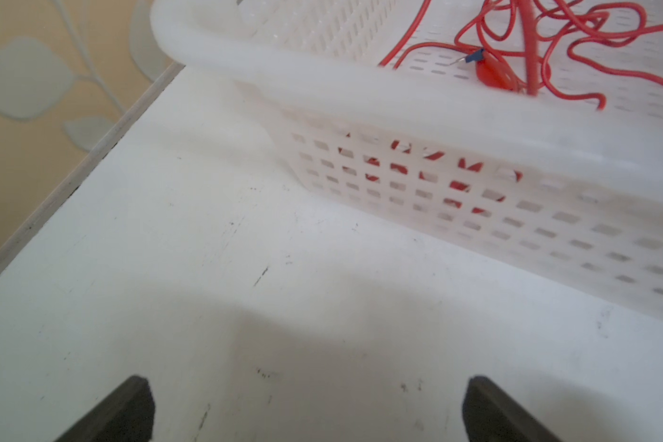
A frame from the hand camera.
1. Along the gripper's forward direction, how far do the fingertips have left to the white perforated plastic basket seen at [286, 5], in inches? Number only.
4.8
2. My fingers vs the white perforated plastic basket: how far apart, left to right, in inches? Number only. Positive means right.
-0.4
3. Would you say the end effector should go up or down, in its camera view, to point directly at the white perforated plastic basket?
up
